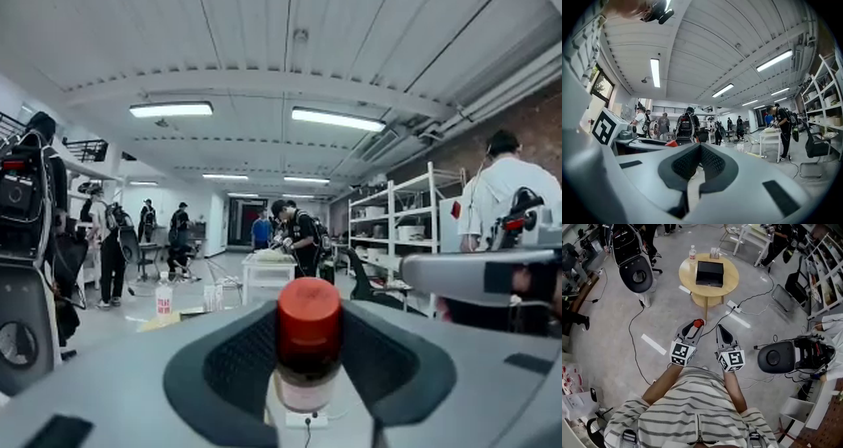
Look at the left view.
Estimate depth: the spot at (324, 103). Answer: 7.8 feet
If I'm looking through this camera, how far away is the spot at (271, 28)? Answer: 4.2 feet
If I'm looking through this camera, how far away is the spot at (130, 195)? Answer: 16.8 feet
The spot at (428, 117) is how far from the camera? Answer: 7.0 feet
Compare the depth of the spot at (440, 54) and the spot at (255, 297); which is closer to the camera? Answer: the spot at (440, 54)
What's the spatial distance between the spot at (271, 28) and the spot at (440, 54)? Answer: 5.5 feet
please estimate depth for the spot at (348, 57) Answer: 5.0 feet
